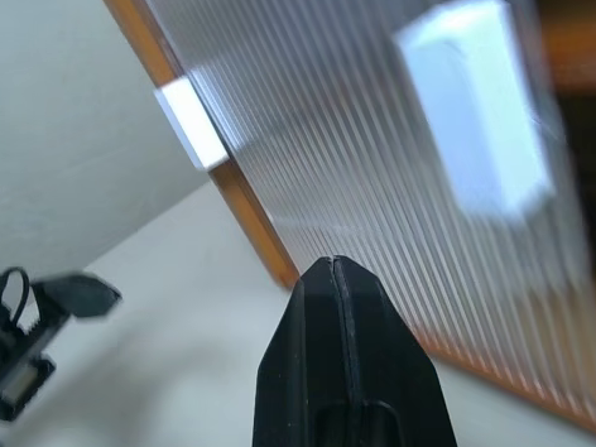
What's the range from the camera to the point at x=307, y=109? No need to be exact. Tell me briefly.
=> The distance from the camera to the point at x=307, y=109 is 0.23 m.
What's the range from the camera to the point at x=542, y=403? No need to be exact. Tell me briefly.
=> The distance from the camera to the point at x=542, y=403 is 0.23 m.
What's the range from the camera to the point at x=494, y=94? No need to be exact. Tell me briefly.
=> The distance from the camera to the point at x=494, y=94 is 0.14 m.
What's the range from the camera to the point at x=426, y=304? No need to be exact. Tell me briefly.
=> The distance from the camera to the point at x=426, y=304 is 0.26 m.
